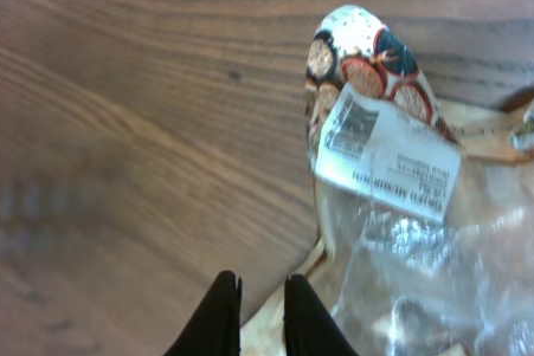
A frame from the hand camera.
(1) How far do I shift left or right to line up with the white label at 387,159?
Solution: Right 4.1 cm.
(2) camera image wise should i go up or down to be aiming at the white label at 387,159
Solution: Up.
(3) Is the gripper going to be short of the white label at 387,159 even after moving 2 cm in the direction it points? (Y/N)
Solution: Y.
